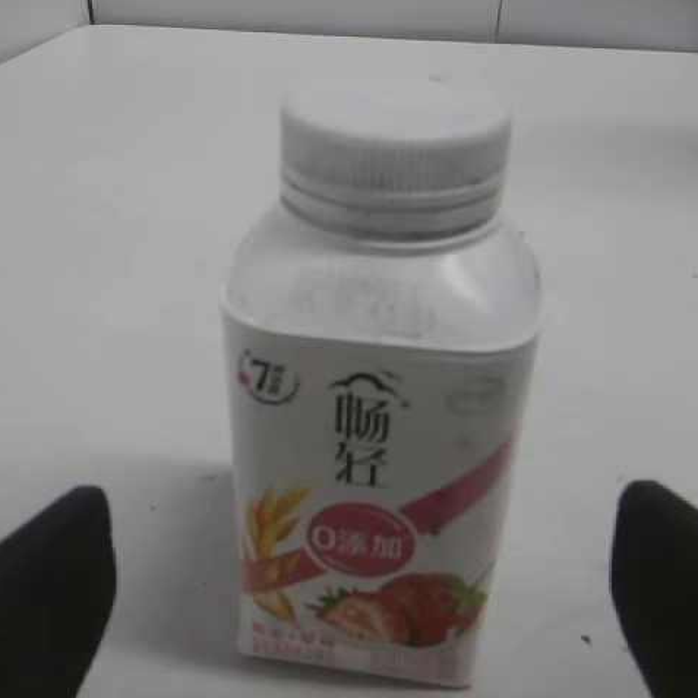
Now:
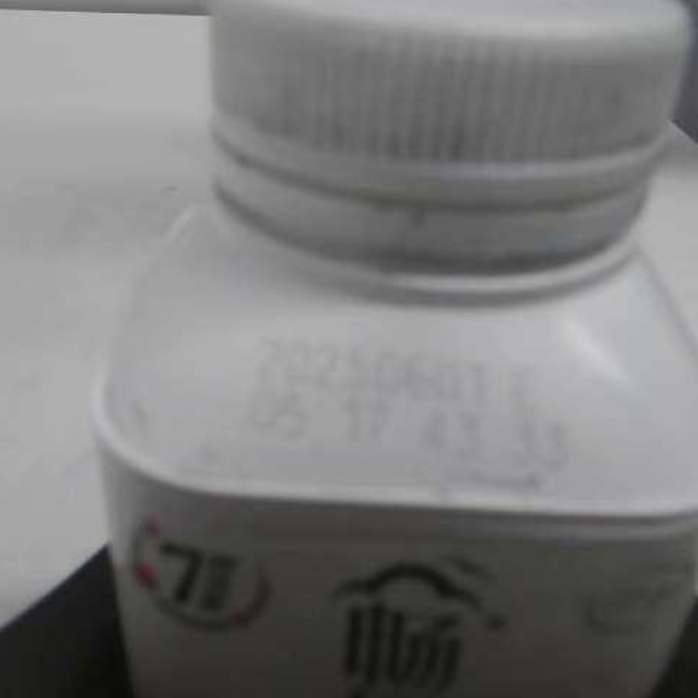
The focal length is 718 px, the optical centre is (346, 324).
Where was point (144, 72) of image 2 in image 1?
[343, 82]
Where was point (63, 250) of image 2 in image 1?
hidden
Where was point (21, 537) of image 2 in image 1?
hidden
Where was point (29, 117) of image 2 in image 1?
[262, 114]
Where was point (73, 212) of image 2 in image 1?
hidden
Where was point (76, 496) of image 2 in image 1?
hidden
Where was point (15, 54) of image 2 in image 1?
[242, 65]
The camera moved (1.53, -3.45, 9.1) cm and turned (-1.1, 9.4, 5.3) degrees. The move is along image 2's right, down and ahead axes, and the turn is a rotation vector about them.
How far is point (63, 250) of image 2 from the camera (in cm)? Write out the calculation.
In image 1: hidden, so can't triangulate
Estimated depth ~ 26.5 cm
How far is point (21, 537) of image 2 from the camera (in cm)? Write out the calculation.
In image 1: hidden, so can't triangulate
Estimated depth ~ 15.7 cm
